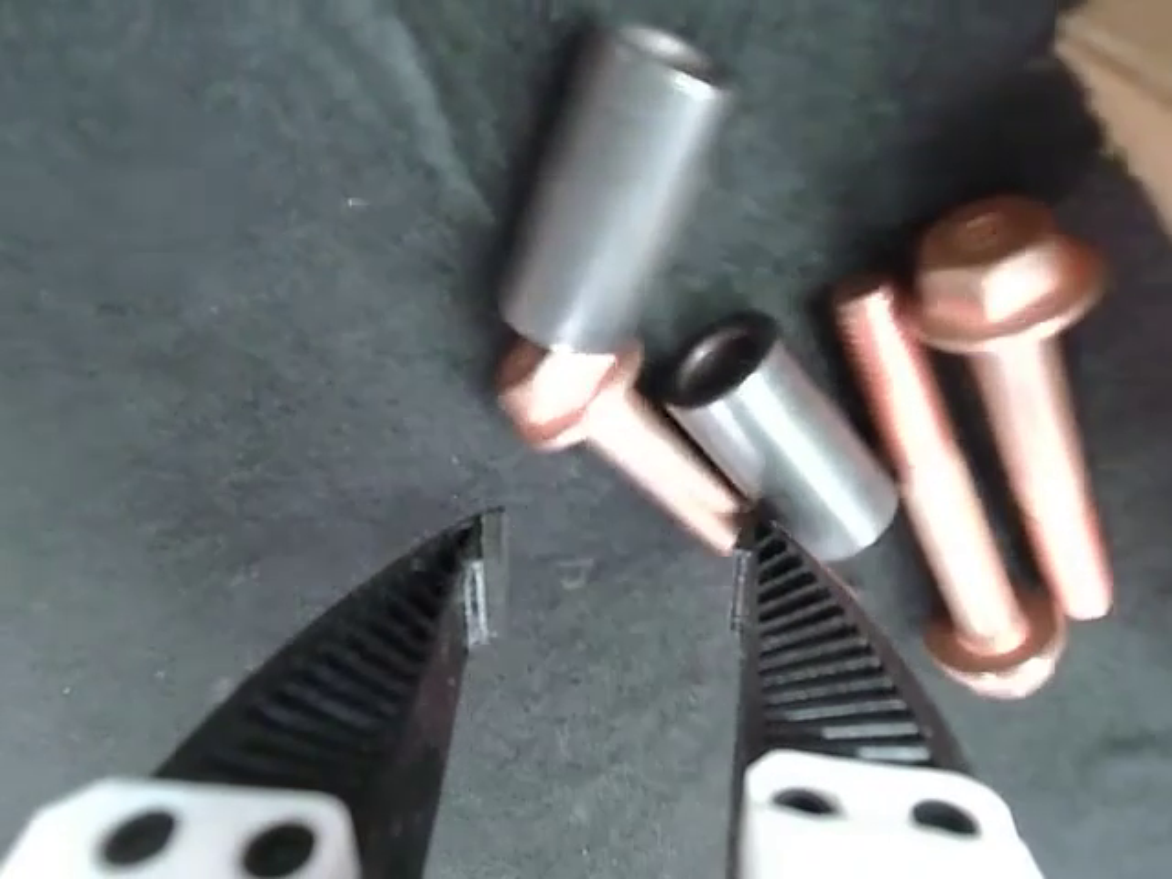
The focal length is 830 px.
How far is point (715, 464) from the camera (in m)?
0.124
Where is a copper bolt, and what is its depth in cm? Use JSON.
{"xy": [623, 431], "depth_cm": 11.8}
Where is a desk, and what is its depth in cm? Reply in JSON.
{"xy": [240, 330], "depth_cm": 11.8}
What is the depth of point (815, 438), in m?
0.116
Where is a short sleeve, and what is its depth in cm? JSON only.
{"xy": [779, 442], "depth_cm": 11.5}
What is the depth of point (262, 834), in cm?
7.0
